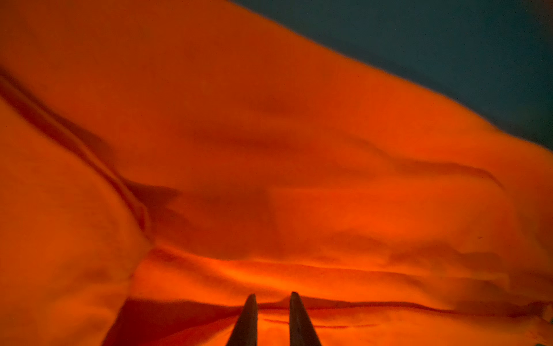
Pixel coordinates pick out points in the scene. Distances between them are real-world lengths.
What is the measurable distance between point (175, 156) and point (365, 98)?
104 millimetres

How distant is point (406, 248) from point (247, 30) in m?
0.150

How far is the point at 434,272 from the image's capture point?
0.428ft

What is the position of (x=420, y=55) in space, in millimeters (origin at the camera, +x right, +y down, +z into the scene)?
(79, -62, 106)

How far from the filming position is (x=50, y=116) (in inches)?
3.33

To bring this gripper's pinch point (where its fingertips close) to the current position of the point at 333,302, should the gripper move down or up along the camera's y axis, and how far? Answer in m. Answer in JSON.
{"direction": "down", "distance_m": 0.031}

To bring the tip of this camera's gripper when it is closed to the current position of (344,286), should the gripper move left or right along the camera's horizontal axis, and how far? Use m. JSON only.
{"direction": "right", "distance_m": 0.048}

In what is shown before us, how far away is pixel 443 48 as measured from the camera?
0.107m

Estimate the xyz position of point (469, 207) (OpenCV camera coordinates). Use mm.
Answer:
(125, 18, 124)

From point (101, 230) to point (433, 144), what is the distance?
0.186m

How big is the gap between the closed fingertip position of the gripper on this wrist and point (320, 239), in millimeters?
41

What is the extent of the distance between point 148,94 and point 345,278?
15.0cm

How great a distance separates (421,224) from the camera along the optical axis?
0.123 metres

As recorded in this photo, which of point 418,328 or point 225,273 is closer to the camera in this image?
point 225,273

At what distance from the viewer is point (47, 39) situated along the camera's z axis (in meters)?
0.077

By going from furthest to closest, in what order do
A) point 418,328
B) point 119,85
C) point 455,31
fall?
point 418,328, point 455,31, point 119,85

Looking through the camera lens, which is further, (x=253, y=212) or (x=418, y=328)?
(x=418, y=328)

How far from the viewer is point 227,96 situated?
95 mm

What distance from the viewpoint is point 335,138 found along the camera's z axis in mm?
107

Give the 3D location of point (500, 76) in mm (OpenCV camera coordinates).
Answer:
(136, -56, 116)

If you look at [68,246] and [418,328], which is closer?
[68,246]

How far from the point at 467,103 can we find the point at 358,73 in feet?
0.239

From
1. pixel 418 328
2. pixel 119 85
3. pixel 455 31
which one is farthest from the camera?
pixel 418 328

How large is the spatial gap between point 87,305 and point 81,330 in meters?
0.012

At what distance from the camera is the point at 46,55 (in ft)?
0.256

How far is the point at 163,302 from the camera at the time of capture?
0.383ft

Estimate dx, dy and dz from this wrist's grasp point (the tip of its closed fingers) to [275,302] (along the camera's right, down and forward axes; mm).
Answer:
(1, 27, 34)
